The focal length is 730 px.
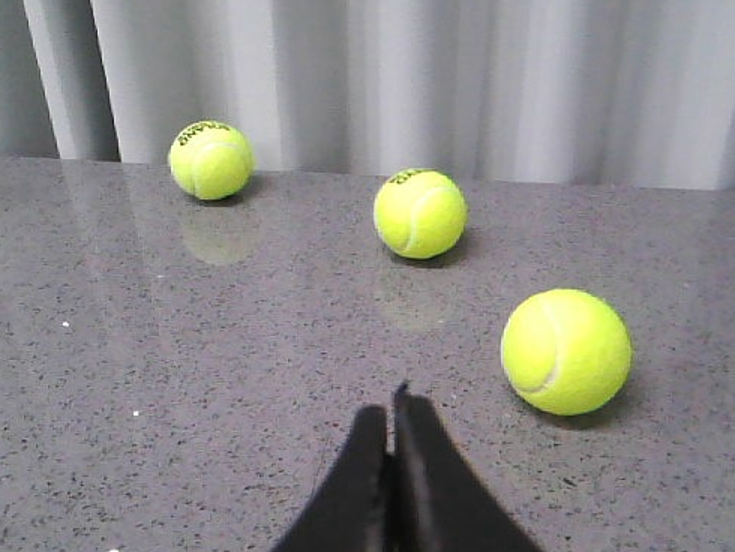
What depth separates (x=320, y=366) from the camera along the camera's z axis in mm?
437

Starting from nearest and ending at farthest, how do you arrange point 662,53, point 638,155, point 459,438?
point 459,438
point 662,53
point 638,155

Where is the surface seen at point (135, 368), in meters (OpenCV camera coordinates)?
(-0.137, 0.054, 0.442)

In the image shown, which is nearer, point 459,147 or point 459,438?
point 459,438

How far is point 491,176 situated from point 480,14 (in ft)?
0.490

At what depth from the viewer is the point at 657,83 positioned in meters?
0.626

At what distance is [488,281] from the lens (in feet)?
1.697

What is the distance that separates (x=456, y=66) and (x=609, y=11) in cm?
13.4

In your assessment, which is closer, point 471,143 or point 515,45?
point 515,45

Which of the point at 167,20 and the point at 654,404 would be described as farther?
the point at 167,20

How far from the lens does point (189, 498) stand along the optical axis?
352 mm

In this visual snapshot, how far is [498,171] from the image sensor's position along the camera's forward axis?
68.9 centimetres

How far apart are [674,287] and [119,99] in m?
0.516

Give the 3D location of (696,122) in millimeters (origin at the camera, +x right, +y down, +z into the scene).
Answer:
(283, -132, 622)

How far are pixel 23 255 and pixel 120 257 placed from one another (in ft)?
0.248

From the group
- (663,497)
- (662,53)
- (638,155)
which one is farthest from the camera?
(638,155)

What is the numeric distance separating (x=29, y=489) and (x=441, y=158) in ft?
1.477

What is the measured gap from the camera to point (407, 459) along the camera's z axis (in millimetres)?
94

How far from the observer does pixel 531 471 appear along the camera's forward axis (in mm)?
358

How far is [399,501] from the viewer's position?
0.305 feet

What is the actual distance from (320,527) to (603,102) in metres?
0.630

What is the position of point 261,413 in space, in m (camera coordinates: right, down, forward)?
(-0.057, 0.074, 0.402)

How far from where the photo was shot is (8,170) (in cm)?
72.9
